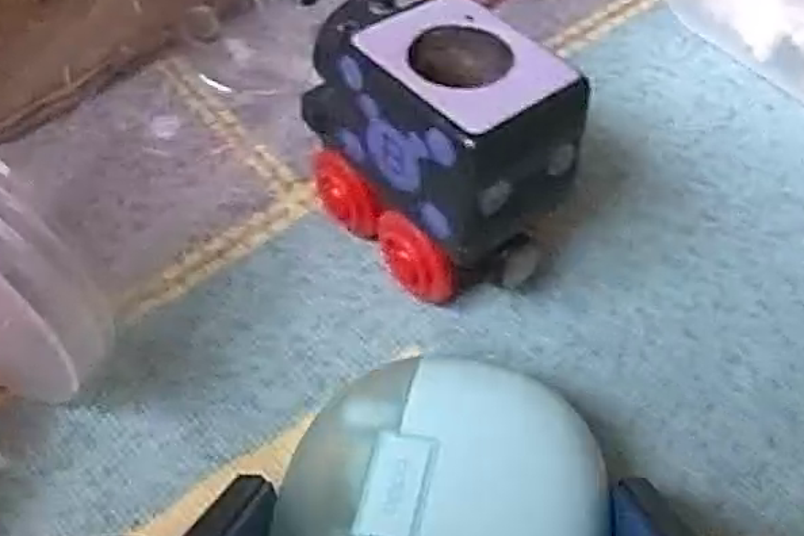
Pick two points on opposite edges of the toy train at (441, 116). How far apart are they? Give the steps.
Actual size ≈ 4.8 cm
Edges: (381, 252), (489, 11)
Size in the image = √((489 − 381)² + (252 − 11)²) = 264 px
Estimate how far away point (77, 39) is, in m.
0.211
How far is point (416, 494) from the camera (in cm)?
13.3
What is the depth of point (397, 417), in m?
0.141
